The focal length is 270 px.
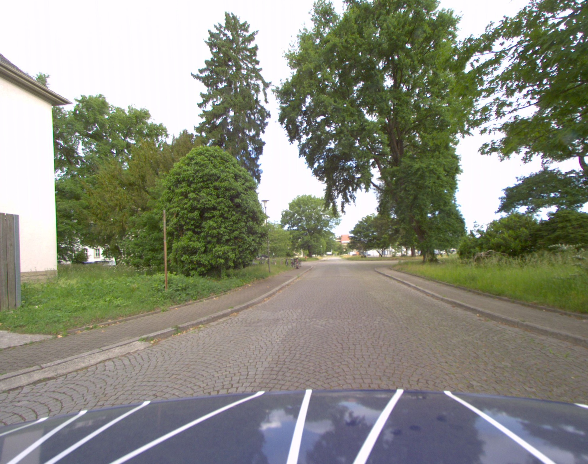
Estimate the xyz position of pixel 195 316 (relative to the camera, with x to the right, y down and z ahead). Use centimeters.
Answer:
(-272, 237, 746)

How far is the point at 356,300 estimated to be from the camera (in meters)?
9.01

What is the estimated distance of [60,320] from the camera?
636 cm

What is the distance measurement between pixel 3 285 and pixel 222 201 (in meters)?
7.43

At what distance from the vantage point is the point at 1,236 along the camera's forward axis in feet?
23.0

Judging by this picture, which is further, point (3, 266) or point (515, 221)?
point (515, 221)

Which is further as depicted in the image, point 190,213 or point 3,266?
point 190,213

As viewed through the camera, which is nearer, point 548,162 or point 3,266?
point 548,162

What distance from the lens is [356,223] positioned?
7252 centimetres

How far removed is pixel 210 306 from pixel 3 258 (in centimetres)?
508

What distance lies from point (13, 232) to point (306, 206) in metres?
63.6

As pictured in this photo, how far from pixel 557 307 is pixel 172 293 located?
10.7 m

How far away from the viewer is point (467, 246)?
18389mm

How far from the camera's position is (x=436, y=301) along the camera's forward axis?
873 centimetres

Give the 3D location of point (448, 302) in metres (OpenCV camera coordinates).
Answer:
(5.00, 2.27, 8.26)

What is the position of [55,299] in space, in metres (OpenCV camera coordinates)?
(-6.50, 1.88, 7.64)

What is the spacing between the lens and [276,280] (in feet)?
56.6

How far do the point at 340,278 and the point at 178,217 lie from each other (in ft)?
33.4

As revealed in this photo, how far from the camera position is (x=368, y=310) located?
752cm

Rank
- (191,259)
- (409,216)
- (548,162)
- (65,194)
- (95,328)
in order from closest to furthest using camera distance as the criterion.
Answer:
(548,162) < (95,328) < (191,259) < (409,216) < (65,194)

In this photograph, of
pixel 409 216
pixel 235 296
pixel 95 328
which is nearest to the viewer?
pixel 95 328

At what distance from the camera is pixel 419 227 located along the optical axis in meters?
25.7

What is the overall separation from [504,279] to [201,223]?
1249cm
